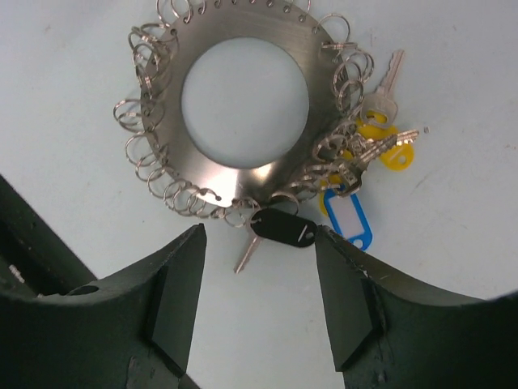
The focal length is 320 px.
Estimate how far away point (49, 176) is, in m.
0.228
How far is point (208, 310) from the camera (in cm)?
23.9
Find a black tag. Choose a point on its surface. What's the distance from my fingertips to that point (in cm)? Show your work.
Where the fingertips would meet: pixel (260, 232), depth ~ 14.9 cm
Black tag: pixel (273, 224), depth ~ 21.9 cm
Ahead = object depth - fingertip depth = 21.9 - 14.9 = 7.0 cm
Right of the fingertips ~ 0.9 cm
Down from the fingertips ~ 0.3 cm
Distance = sqrt(ahead**2 + right**2 + down**2) = sqrt(7.0**2 + 0.9**2 + 0.3**2) = 7.1 cm
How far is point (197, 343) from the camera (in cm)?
24.3
